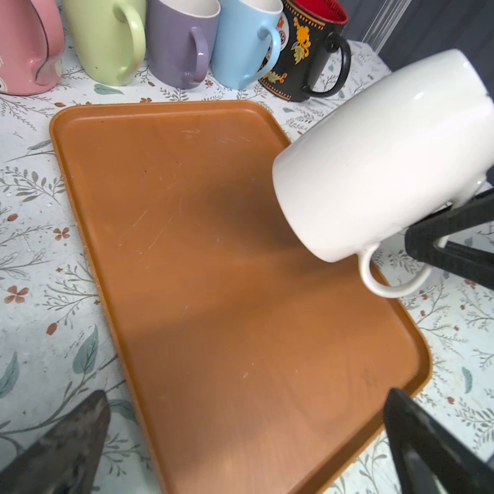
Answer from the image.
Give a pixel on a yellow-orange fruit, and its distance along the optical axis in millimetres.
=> I can't answer that: there isn't a yellow-orange fruit in the photo.
